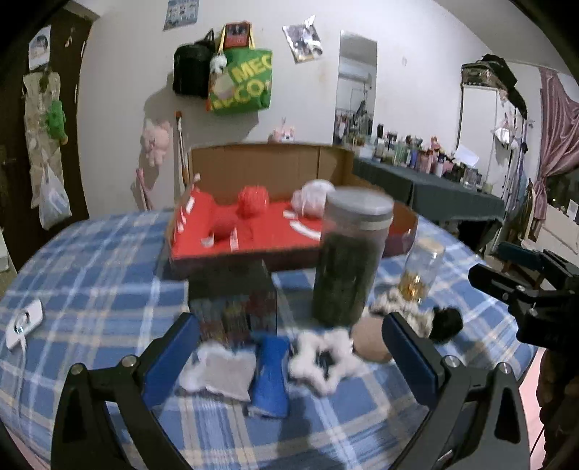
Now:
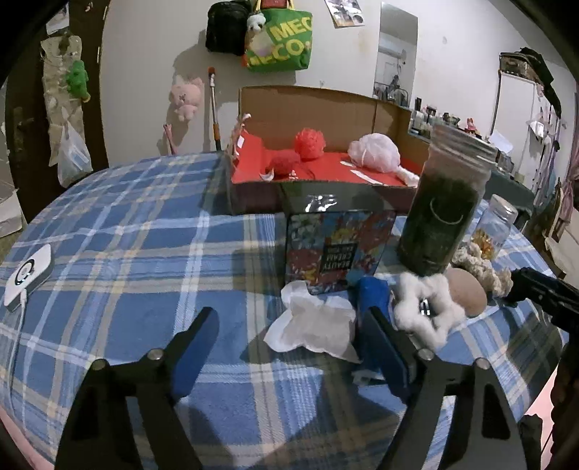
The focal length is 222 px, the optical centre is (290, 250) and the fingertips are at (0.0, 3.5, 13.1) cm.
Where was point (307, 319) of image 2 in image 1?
[210, 370]
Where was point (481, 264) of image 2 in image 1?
[399, 309]
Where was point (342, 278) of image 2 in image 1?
[248, 336]
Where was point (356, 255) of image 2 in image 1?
[252, 322]
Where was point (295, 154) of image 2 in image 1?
[234, 216]
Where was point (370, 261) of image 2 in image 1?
[268, 323]
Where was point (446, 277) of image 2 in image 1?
[350, 329]
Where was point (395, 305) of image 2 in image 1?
[291, 358]
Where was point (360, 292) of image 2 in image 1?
[261, 347]
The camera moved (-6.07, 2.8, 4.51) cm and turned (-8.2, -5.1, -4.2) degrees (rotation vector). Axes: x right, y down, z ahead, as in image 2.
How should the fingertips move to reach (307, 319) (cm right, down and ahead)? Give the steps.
Match in image 1: (210, 370)
Lens distortion: too large to triangulate
Estimated depth: about 12.2 cm
Right of the camera = (x - centre x) * depth / focal length = (307 - 290) * 12.2 / 222 = 0.9 cm
Down from the camera = (y - centre y) * depth / focal length = (319 - 250) * 12.2 / 222 = 3.8 cm
Offset = (right, down, depth) - fingertips = (0.9, 3.8, 12.2) - (0.0, 3.5, 13.1) = (0.9, 0.3, -0.9) cm
Between the fingers? yes
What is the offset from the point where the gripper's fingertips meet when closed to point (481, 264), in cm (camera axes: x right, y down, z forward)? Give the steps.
Match in image 1: (399, 309)
Lens distortion: too large to triangulate
Estimated depth: about 16.3 cm
Right of the camera: about 19.4 cm
Down from the camera: about 1.4 cm
Offset = (right, down, depth) - fingertips = (19.4, 1.4, 16.3) - (0.0, 3.5, 13.1) = (19.4, -2.1, 3.2) cm
Between the fingers? no
